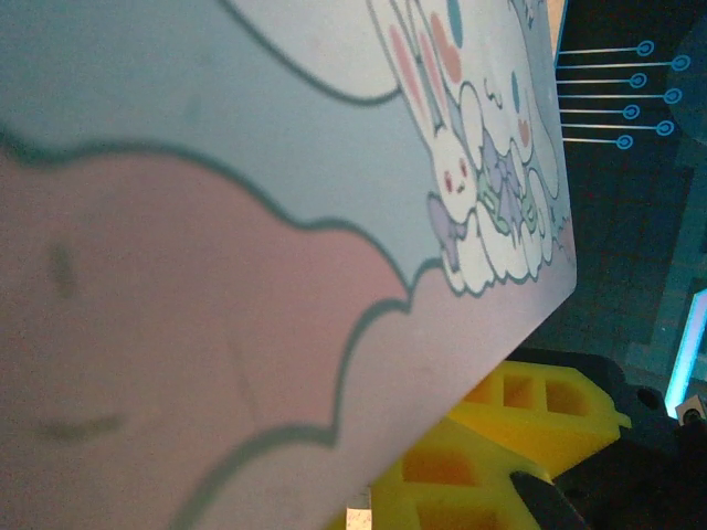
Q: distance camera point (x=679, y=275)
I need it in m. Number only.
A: 0.530
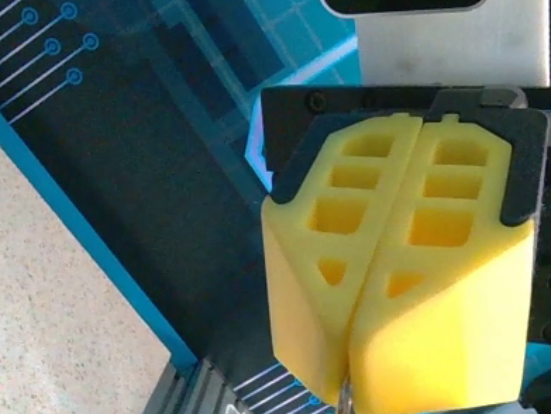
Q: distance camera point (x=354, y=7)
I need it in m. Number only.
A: 0.141
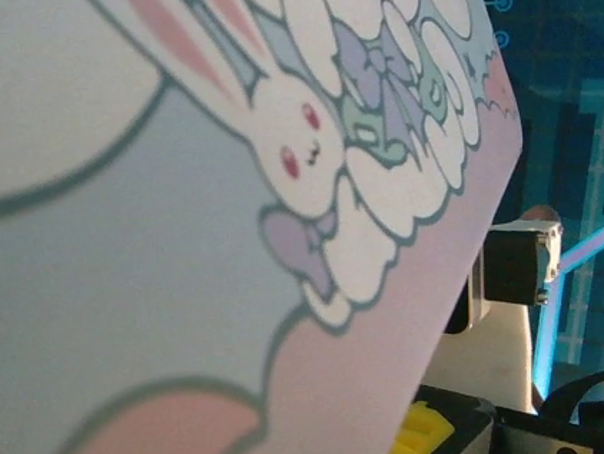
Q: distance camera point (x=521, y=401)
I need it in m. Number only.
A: 0.188
